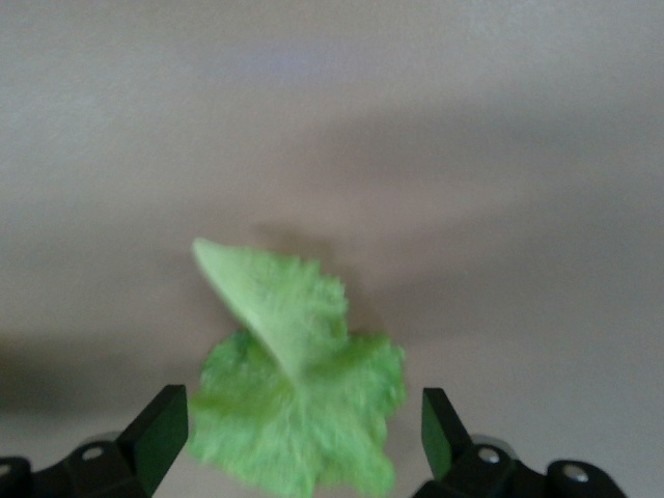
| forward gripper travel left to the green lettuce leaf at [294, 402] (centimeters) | 3 |
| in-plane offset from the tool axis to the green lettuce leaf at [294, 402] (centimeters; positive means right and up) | (-1, -2) |
